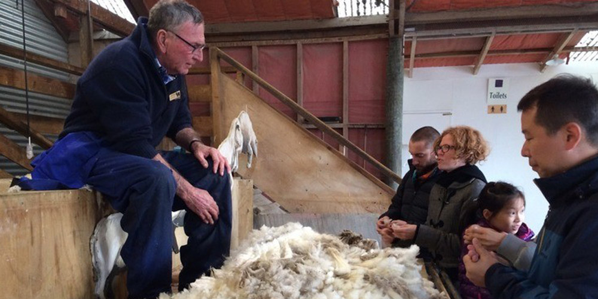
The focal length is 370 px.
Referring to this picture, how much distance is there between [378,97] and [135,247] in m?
4.53

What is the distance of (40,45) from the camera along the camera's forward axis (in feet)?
17.0

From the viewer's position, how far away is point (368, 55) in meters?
5.30

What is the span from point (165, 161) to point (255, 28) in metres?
4.22

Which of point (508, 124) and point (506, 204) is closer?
point (506, 204)

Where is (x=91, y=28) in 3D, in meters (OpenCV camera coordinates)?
(-2.50, -1.46, 4.43)

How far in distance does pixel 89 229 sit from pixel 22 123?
2.13 metres

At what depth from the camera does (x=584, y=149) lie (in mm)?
947

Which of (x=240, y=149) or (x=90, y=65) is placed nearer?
(x=90, y=65)

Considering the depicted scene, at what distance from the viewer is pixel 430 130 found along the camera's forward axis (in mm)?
2270

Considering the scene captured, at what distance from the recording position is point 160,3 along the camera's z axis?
1.67m

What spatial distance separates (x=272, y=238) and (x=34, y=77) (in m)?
2.93

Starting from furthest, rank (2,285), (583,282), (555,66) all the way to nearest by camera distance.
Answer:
(555,66)
(2,285)
(583,282)

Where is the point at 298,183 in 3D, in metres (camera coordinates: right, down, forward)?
(-0.01, 0.36, 3.93)

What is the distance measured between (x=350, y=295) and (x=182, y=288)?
0.83 meters

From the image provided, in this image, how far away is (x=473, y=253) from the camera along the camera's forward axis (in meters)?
1.23

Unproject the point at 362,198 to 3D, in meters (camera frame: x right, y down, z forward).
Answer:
(0.66, 0.51, 3.81)

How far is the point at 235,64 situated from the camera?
4.04 meters

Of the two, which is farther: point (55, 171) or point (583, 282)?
point (55, 171)

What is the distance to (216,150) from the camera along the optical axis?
1868mm

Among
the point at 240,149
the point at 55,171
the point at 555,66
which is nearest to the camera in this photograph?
the point at 55,171

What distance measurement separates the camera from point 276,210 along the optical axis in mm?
4176

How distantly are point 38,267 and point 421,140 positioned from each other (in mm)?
1909
